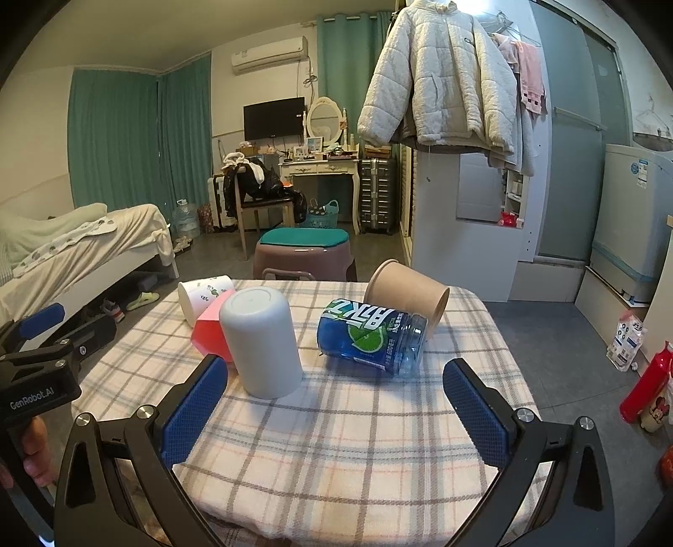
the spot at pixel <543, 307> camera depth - 122cm.
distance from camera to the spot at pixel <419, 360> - 27cm.
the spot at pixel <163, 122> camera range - 261cm.
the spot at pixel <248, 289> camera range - 25cm.
